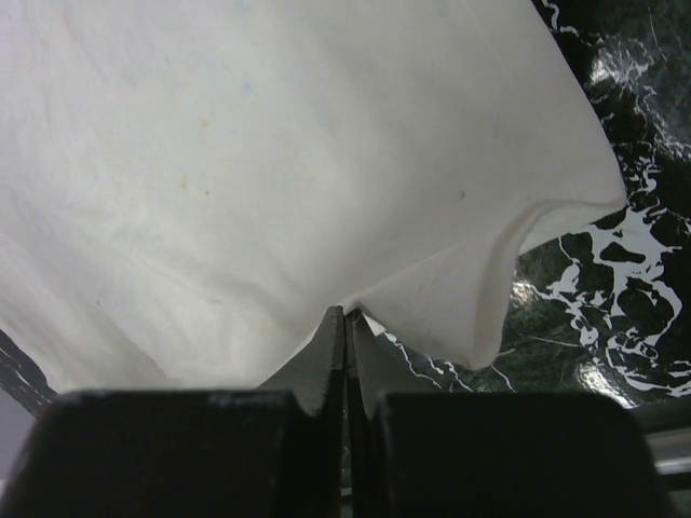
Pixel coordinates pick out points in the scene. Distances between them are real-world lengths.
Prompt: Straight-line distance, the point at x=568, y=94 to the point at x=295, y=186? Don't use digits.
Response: one hundred forty-two millimetres

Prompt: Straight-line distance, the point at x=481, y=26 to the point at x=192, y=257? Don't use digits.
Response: two hundred thirty-nine millimetres

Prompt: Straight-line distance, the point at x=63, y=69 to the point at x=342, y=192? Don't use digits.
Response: two hundred three millimetres

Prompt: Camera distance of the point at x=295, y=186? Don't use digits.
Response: two hundred forty-two millimetres

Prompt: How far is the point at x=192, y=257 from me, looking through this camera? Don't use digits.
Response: three hundred eleven millimetres

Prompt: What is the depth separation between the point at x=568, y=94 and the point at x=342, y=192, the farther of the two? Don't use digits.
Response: sixty-five millimetres

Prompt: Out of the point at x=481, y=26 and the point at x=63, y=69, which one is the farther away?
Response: the point at x=63, y=69

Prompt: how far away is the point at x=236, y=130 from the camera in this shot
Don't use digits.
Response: two hundred thirty-eight millimetres

